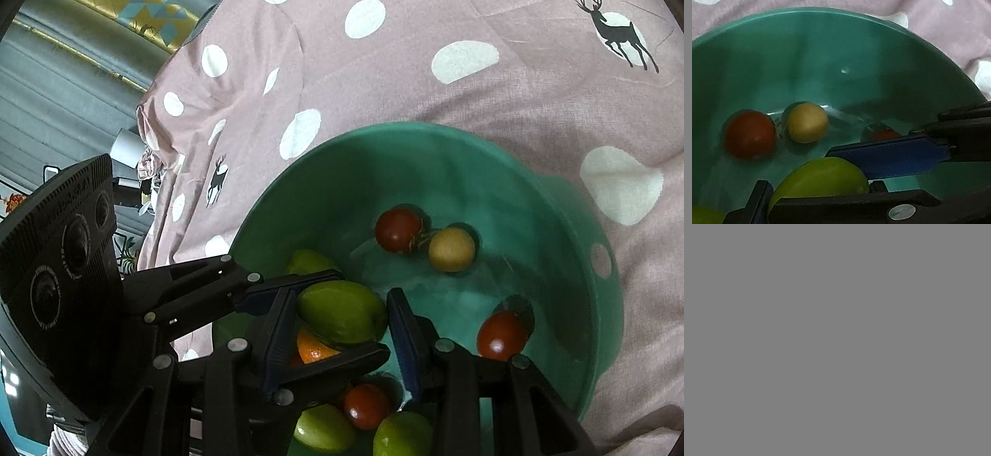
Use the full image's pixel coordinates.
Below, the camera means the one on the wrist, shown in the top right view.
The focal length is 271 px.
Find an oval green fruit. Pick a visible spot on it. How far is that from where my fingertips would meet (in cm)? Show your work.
Where the fingertips would meet: at (821, 187), depth ~ 13.1 cm
Oval green fruit: at (820, 180), depth ~ 10.0 cm
Ahead = object depth - fingertip depth = 10.0 - 13.1 = -3.1 cm
Right of the fingertips ~ 0.0 cm
Down from the fingertips ~ -1.1 cm
Distance = sqrt(ahead**2 + right**2 + down**2) = sqrt((-3.1)**2 + 0.0**2 + (-1.1)**2) = 3.3 cm
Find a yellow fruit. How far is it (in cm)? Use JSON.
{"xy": [807, 123], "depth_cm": 16.8}
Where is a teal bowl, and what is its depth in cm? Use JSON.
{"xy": [781, 64], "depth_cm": 15.4}
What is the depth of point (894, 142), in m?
0.115
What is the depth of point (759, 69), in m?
0.149
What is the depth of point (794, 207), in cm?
8.3
